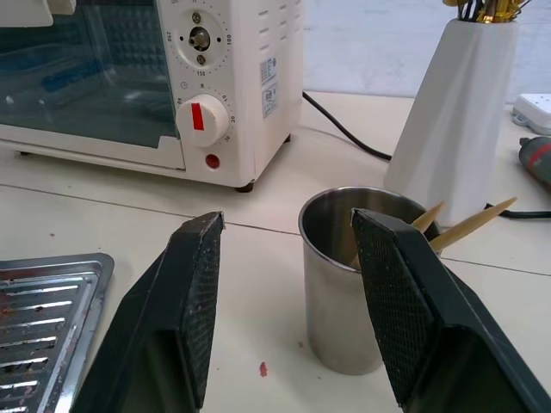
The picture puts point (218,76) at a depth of 26.0 centimeters.
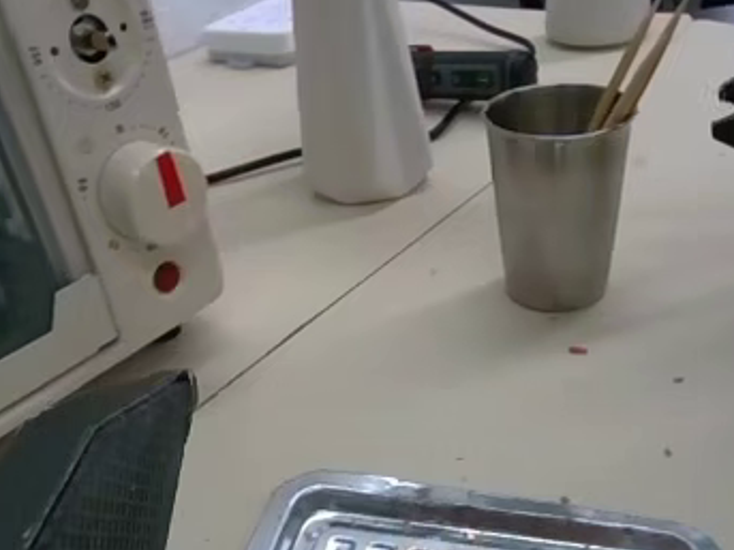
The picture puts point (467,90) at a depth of 62.0 centimeters.
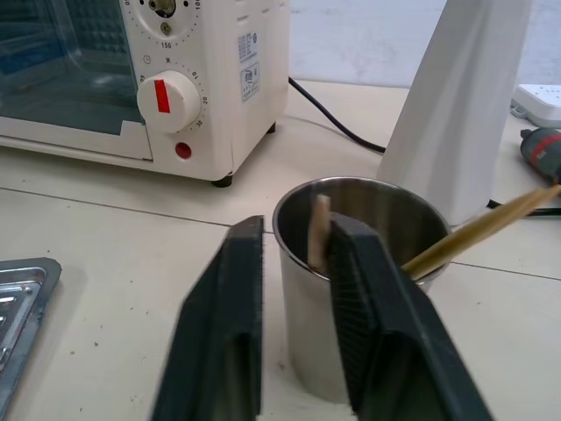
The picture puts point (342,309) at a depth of 7.6 centimeters.
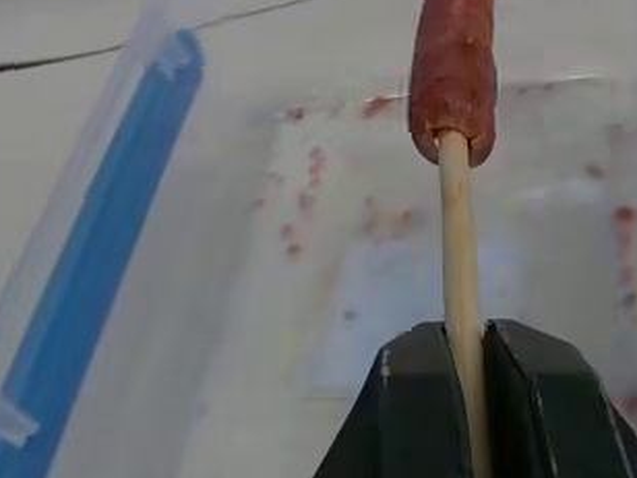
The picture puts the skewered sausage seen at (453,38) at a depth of 13.3 centimeters.
